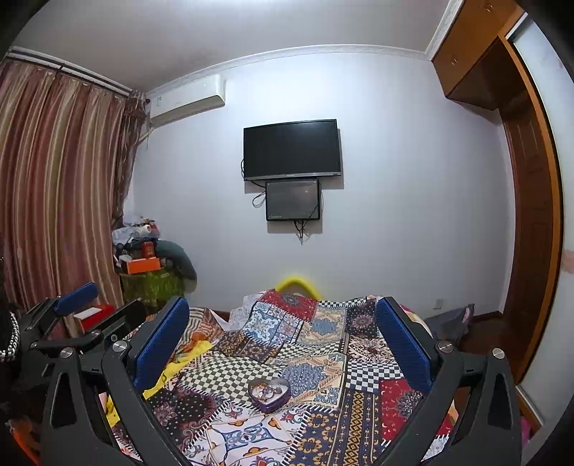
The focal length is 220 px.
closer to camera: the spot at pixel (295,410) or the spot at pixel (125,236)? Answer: the spot at pixel (295,410)
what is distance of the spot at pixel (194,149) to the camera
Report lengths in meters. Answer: 1.79m
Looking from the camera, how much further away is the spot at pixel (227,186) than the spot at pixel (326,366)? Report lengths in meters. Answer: 1.23m
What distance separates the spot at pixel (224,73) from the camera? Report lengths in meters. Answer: 1.65m
